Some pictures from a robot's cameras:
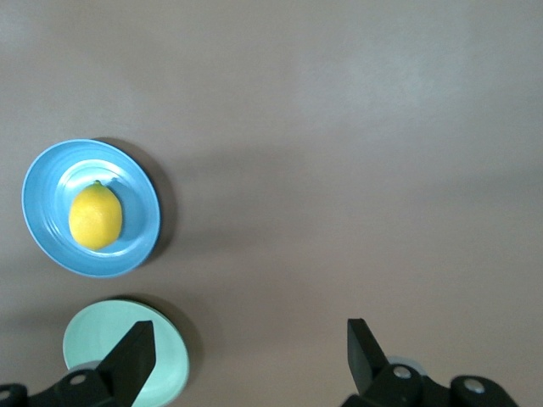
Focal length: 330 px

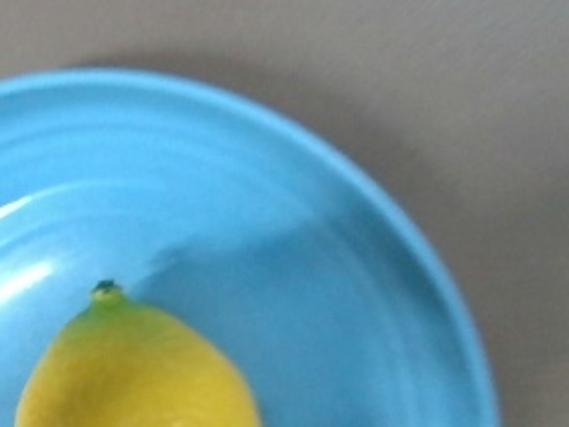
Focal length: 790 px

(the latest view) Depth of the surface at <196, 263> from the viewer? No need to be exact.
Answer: About 21 centimeters.
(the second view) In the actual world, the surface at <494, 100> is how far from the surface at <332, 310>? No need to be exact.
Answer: Approximately 7 centimeters.
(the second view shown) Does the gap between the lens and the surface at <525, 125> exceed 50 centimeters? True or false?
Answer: False.
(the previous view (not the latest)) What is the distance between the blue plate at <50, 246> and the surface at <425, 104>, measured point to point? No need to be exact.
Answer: Around 56 centimeters, point to point.
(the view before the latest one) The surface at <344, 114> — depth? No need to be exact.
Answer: Roughly 42 centimeters.
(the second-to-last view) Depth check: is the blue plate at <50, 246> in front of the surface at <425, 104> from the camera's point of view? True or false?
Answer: False.
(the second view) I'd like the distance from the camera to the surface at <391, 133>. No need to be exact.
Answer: 21 centimeters.
